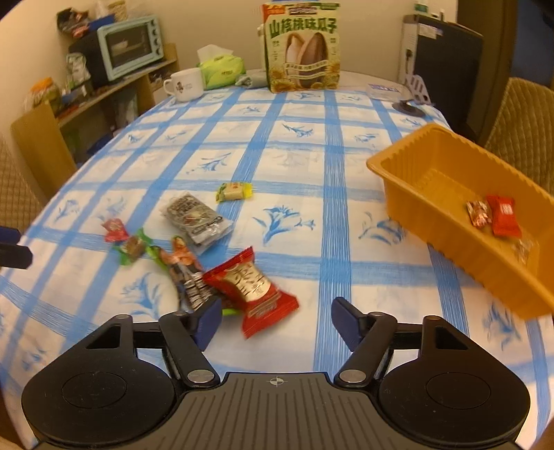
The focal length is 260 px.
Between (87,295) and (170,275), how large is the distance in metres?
0.112

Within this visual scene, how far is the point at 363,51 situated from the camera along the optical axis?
95.8 centimetres

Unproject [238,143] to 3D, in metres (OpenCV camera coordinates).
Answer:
(-0.062, -0.155, 0.397)

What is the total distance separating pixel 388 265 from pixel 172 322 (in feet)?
0.669

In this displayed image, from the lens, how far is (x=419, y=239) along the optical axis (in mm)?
248

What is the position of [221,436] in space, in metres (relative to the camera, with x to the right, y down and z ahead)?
(-0.011, 0.038, 0.038)

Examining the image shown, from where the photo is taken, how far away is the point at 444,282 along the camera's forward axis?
8.32 inches

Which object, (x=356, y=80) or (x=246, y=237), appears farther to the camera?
(x=356, y=80)

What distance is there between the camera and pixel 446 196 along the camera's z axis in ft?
0.967

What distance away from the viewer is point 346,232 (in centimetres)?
25.9

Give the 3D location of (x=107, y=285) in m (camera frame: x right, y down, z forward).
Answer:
(-0.176, 0.048, 0.227)

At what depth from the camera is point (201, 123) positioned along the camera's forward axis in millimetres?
472

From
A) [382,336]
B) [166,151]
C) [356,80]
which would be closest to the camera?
[382,336]

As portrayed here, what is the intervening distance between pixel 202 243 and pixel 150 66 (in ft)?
4.434

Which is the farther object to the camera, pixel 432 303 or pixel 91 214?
pixel 91 214

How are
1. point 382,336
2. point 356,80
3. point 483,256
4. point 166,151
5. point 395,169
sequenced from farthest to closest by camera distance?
point 356,80, point 166,151, point 395,169, point 483,256, point 382,336

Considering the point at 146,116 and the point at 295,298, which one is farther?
the point at 146,116

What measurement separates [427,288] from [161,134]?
0.521m

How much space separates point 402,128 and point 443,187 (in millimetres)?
192

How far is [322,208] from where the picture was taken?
11.19 inches

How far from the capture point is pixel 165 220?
0.936 ft

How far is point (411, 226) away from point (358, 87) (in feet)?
1.851

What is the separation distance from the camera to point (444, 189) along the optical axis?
0.999 feet
